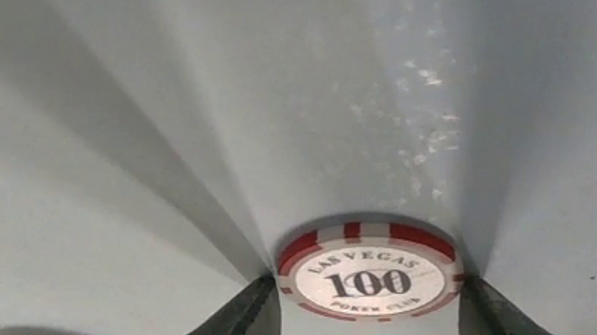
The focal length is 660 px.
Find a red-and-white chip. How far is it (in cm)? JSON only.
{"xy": [366, 270], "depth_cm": 13.3}
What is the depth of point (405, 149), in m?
0.11
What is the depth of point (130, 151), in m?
0.11
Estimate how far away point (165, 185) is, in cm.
11.7
